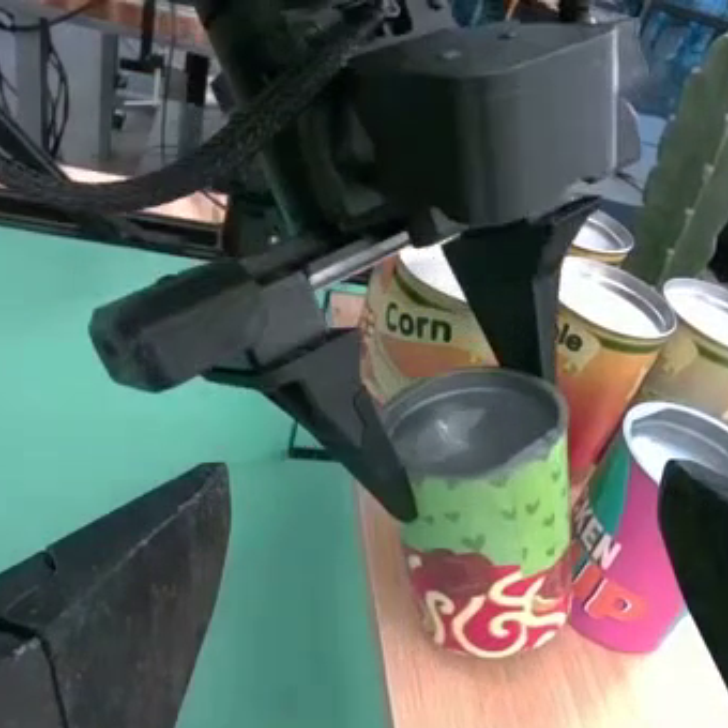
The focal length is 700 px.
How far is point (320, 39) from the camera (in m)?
0.174
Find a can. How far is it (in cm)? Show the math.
Position in the image: (474, 420)
Endpoints: (467, 371), (512, 654)
Apparent span = √((512 − 467)² + (654 − 371)²) = 287 px
True span ≈ 10.3 cm
Distance = focal length × true span ÷ apparent span = 700 × 10.3 ÷ 287 = 25.1 cm
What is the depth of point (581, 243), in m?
0.365
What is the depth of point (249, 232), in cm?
70.2
